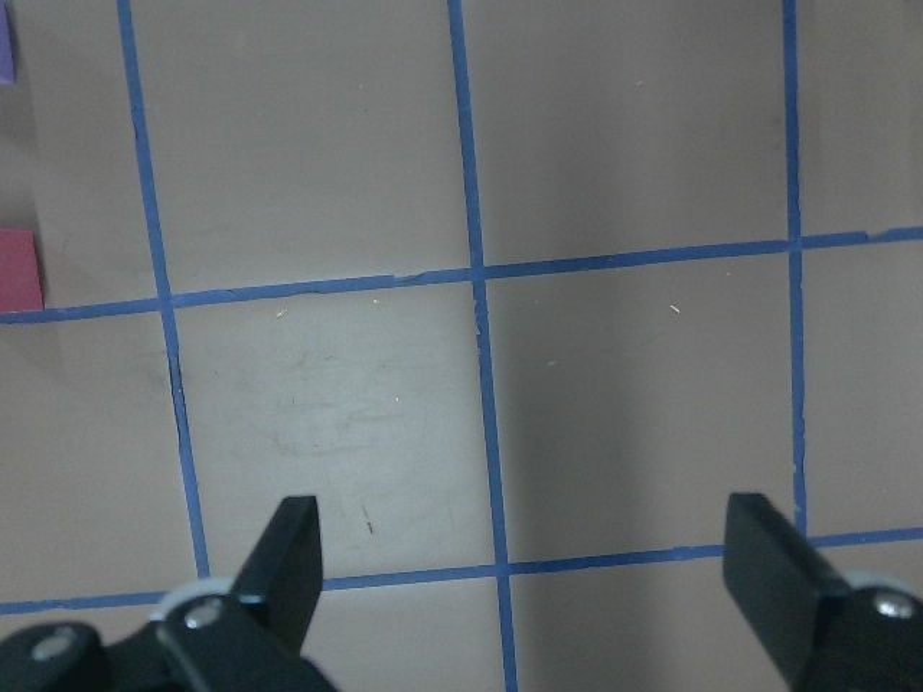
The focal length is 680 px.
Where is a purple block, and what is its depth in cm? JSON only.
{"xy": [7, 75], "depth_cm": 48.6}
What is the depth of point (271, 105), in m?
0.496
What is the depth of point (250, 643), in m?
0.092
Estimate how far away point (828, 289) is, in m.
0.514
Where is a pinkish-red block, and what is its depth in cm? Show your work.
Position in the image: (20, 289)
Endpoints: (21, 231), (21, 310)
Span in the image = 310 - 231 = 79 px
Real span: about 5.9 cm
Depth = focal length * real span / span in the image = 680 * 5.9 / 79 = 50.8 cm
